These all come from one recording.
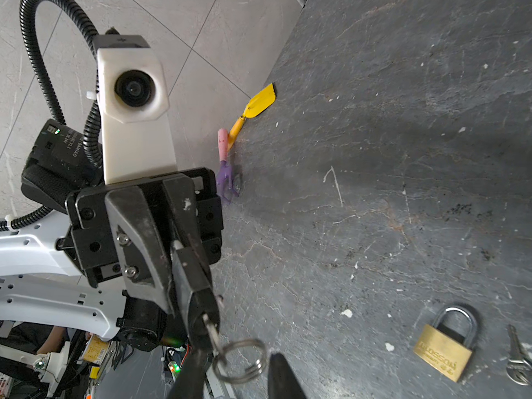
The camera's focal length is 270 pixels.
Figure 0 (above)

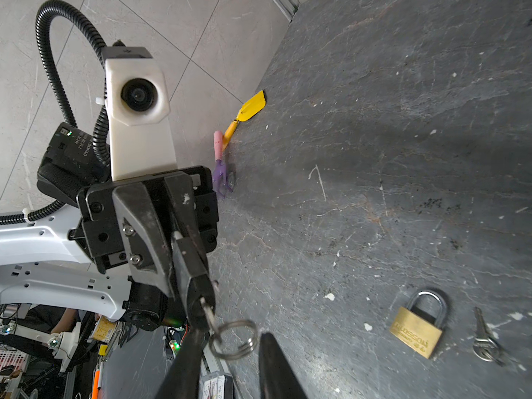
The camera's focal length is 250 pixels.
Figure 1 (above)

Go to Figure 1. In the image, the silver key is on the right.
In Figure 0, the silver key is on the right.
